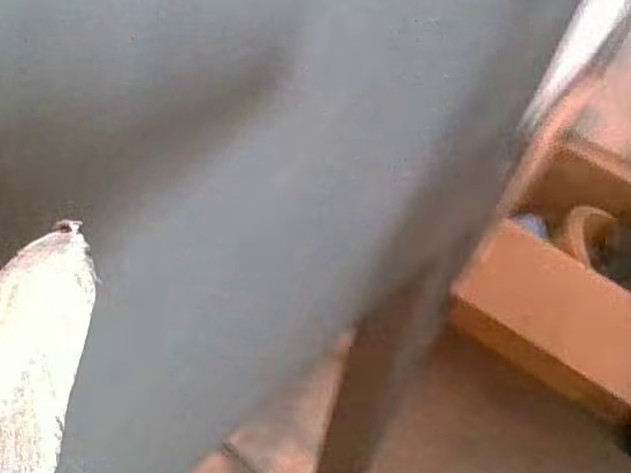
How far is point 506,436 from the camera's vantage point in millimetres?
1009

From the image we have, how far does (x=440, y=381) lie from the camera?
1.074 meters

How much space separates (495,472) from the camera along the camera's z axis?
96.6cm

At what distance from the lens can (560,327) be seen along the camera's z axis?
3.141ft

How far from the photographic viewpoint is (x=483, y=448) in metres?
0.990

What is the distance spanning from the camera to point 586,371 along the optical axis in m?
0.942

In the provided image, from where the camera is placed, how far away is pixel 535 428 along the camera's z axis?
1022 mm

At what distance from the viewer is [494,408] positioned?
3.406 ft

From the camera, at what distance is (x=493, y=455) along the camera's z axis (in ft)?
3.233
